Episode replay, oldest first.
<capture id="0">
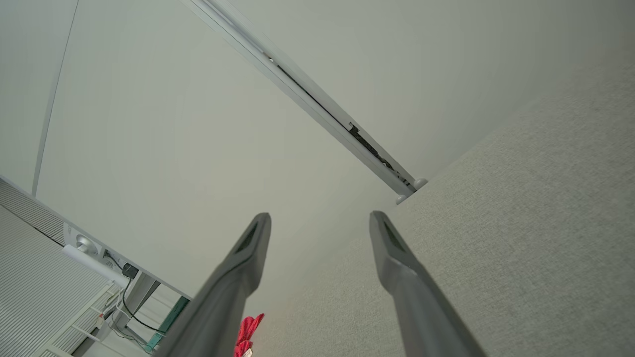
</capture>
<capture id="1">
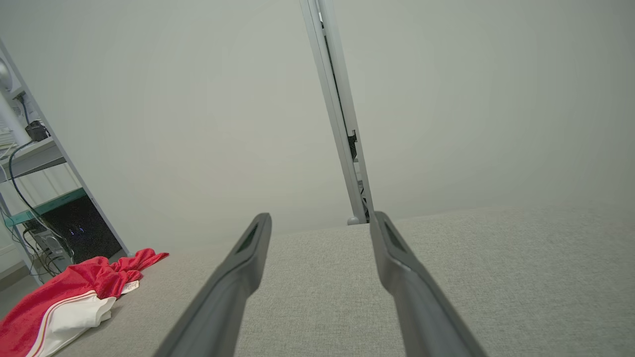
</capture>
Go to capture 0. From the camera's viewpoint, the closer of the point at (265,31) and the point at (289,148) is the point at (265,31).
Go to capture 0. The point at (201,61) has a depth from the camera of 65 centimeters.
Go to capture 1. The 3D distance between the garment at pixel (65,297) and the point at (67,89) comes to 75 centimeters.
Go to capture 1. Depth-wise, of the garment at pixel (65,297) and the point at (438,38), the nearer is the garment at pixel (65,297).
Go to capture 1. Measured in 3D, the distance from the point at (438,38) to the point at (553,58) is 26 centimeters.
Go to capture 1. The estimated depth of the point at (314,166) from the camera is 73 centimeters.
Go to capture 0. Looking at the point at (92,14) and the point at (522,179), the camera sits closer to the point at (522,179).
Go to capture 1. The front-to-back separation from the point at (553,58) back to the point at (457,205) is 18 centimeters.
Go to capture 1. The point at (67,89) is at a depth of 77 centimeters.
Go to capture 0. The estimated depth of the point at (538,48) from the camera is 53 centimeters.
